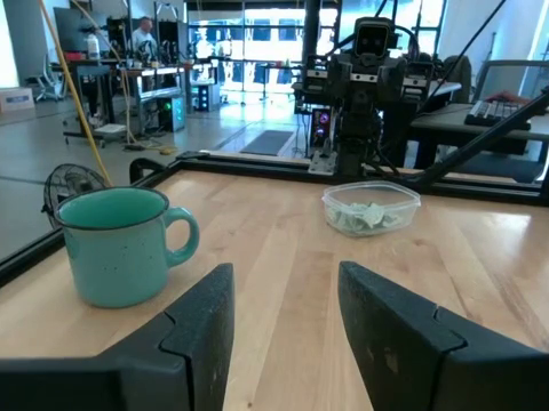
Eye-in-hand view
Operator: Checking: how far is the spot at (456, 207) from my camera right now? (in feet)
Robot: 2.3
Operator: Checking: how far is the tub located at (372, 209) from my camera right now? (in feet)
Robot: 1.8
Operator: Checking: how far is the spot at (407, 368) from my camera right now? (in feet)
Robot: 0.2
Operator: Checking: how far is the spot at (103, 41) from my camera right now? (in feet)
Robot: 13.6
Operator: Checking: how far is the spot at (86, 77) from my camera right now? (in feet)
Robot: 14.0
